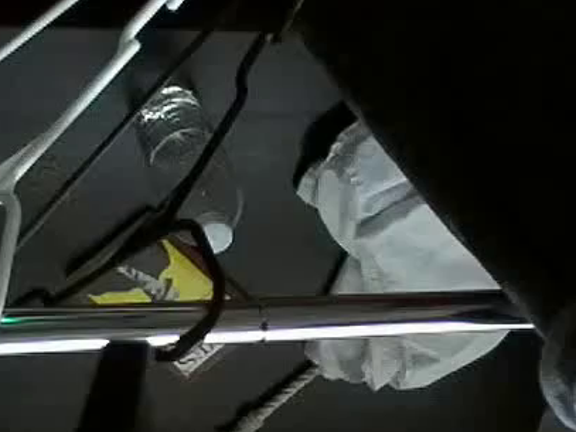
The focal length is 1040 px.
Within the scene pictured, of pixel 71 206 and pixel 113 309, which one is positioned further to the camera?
pixel 71 206

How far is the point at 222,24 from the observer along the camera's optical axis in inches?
34.81

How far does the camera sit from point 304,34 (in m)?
0.84

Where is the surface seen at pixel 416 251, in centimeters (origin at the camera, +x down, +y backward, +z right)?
(3.3, -97.2, 11.9)

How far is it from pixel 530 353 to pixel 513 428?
12.2 cm

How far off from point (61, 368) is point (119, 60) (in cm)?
56.0

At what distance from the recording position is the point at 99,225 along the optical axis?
0.93 metres

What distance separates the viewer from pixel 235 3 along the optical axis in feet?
3.06

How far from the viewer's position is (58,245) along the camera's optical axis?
930mm

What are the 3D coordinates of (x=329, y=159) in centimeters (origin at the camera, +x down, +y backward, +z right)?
(-5.1, -94.5, 3.6)

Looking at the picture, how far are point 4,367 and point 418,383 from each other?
420 mm

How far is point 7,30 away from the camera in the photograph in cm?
79.9

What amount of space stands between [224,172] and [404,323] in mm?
438

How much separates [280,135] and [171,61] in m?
0.13

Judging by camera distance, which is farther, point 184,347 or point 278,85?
point 278,85

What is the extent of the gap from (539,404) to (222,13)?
62.1 centimetres

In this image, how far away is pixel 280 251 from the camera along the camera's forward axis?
1011mm

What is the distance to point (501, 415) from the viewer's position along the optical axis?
1224 mm

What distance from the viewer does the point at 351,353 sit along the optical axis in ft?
3.45

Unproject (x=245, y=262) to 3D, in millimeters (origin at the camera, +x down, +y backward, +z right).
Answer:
(46, -1007, -42)

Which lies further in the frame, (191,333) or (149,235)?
(149,235)
